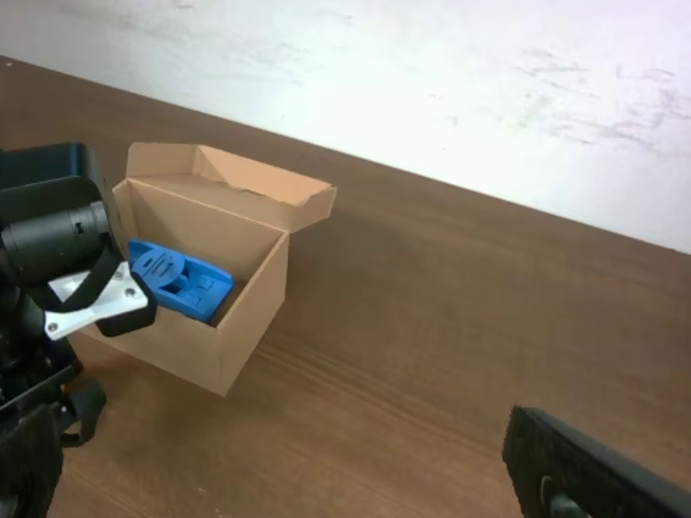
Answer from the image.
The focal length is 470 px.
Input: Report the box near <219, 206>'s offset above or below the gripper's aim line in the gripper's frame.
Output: The gripper should go 3.2 in down.
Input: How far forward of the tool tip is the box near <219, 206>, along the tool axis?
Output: I'd say 15.3 in.
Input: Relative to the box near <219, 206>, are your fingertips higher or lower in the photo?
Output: The fingertips are lower in the photo.
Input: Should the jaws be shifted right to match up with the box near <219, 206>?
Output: No
